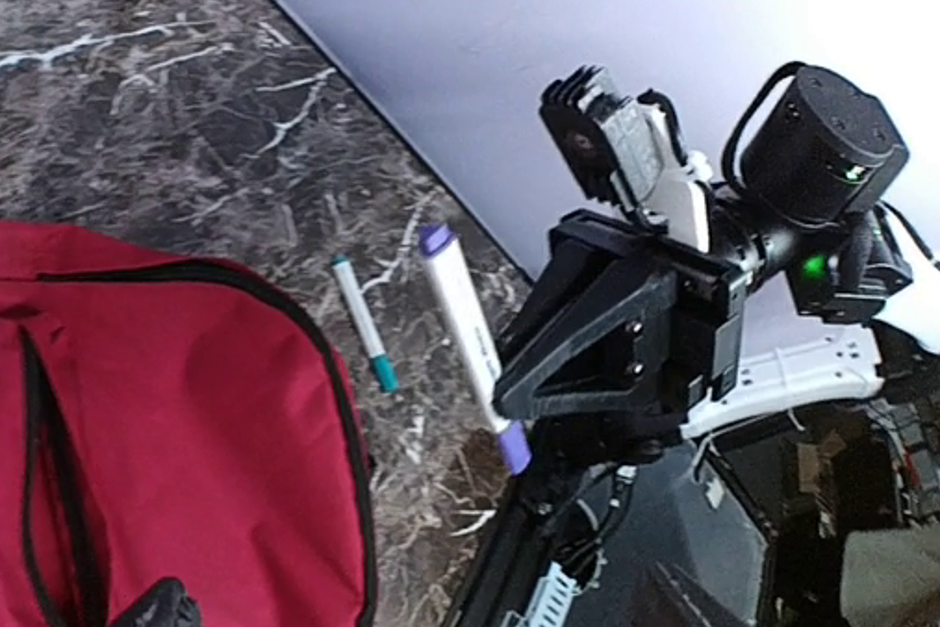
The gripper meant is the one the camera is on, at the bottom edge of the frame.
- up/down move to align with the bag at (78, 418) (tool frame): 127 millimetres down
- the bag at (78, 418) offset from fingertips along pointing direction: 208 millimetres
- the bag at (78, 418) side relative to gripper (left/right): Left
